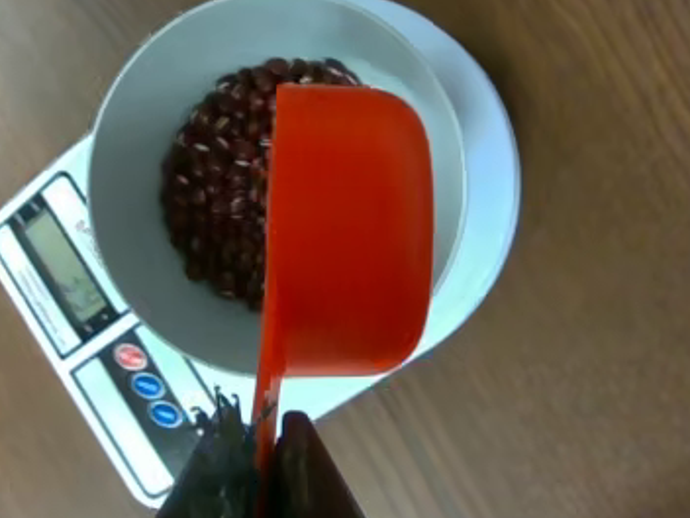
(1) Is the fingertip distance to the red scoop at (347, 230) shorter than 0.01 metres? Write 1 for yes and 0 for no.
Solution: 0
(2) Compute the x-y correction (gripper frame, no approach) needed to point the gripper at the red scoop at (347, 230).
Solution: right: 1.2 centimetres; up: 2.7 centimetres
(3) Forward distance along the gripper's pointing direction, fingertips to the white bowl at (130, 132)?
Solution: 14.1 centimetres
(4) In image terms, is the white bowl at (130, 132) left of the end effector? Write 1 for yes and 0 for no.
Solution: 1
